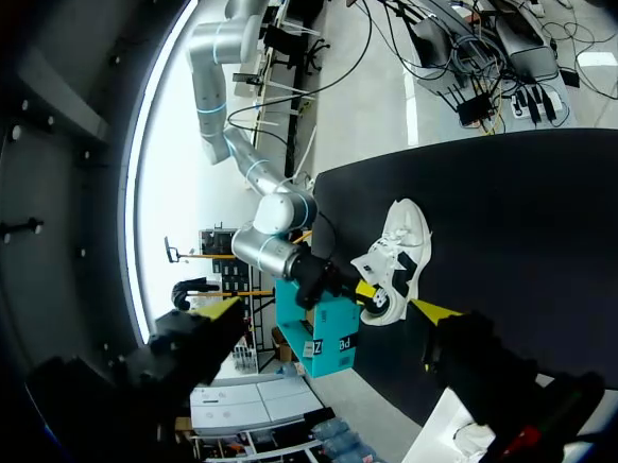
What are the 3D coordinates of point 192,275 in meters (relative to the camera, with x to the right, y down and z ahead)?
(-1.724, 0.658, 2.948)

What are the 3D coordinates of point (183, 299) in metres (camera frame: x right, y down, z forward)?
(-1.521, 0.829, 2.298)

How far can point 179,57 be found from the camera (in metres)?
2.331

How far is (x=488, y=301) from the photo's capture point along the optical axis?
0.946ft

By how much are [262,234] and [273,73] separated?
3.696 m

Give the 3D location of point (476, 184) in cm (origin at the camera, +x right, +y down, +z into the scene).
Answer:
(30.4, -8.5, 31.8)

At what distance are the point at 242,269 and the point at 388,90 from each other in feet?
8.713

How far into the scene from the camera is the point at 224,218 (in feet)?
10.158

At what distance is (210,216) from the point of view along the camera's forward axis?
300.8 centimetres

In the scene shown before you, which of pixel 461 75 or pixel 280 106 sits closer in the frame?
pixel 461 75

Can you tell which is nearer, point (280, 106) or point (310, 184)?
point (310, 184)

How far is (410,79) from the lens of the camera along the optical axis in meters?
1.244

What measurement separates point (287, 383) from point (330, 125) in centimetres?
370.2

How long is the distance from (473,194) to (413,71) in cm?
93.7

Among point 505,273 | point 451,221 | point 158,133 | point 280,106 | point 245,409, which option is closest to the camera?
point 505,273

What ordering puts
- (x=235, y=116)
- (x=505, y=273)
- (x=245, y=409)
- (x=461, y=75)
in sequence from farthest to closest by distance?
1. (x=235, y=116)
2. (x=245, y=409)
3. (x=461, y=75)
4. (x=505, y=273)

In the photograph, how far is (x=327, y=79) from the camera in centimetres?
243.2

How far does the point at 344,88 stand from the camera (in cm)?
209.5

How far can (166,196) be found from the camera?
8.844 feet

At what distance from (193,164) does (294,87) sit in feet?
6.898

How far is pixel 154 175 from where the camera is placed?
257.4 cm

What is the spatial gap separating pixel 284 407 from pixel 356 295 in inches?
120.85
